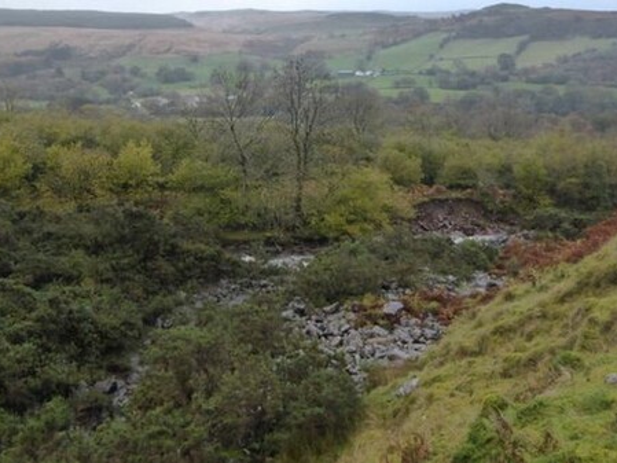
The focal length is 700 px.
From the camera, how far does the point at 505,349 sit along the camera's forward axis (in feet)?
43.4

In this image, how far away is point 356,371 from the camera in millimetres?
15831

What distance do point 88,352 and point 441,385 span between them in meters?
10.9

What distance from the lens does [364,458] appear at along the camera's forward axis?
1067cm

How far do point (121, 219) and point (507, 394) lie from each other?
19.0 m

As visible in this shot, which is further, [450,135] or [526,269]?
[450,135]

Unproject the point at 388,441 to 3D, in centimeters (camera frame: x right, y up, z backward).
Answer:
(123, -324, -1085)

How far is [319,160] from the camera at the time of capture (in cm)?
3890

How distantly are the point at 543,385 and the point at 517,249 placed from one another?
18268 mm

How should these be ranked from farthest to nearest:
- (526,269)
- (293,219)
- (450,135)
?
(450,135), (293,219), (526,269)

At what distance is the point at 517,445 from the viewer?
25.8 feet

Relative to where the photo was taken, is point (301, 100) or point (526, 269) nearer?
point (526, 269)

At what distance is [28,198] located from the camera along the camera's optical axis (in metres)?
34.2

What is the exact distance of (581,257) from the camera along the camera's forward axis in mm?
17119

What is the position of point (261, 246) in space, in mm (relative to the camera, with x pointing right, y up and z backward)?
(-2233, -721, -33421)

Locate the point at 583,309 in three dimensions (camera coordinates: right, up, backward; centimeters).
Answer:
(498, -142, -1286)

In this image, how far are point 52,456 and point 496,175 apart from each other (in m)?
38.4

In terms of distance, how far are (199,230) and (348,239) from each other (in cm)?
707

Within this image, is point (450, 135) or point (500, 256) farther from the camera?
point (450, 135)

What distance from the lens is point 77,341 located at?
19.7m

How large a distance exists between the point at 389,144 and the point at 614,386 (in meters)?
38.8

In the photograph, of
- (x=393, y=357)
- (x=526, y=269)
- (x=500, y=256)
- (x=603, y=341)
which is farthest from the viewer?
(x=500, y=256)

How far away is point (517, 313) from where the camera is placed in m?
14.4
